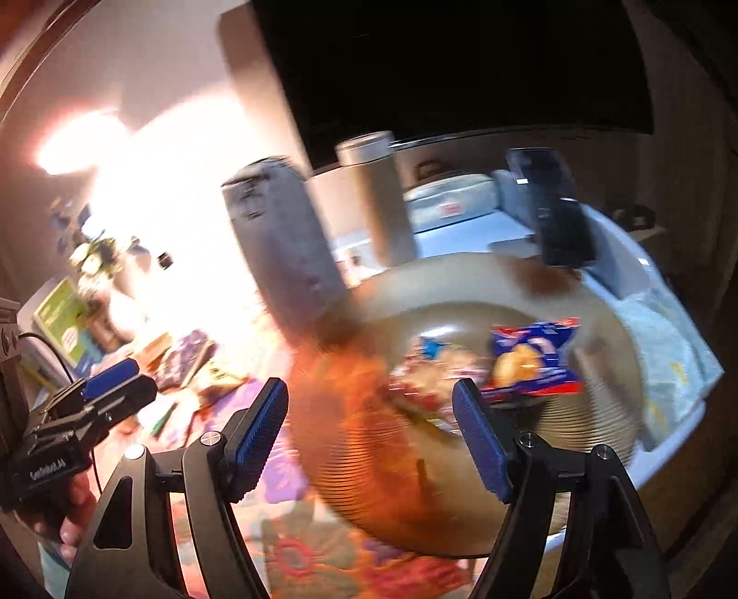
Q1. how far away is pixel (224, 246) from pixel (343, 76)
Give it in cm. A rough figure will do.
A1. I get 42 cm.

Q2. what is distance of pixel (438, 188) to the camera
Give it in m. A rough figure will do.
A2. About 0.46 m.

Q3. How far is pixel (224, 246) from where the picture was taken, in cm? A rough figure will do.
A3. Pixel (224, 246) sits about 56 cm away.

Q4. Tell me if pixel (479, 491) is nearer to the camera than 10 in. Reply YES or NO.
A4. YES

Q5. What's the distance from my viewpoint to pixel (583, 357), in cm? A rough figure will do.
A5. Roughly 20 cm from the viewpoint.

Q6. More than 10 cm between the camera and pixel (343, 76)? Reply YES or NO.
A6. YES

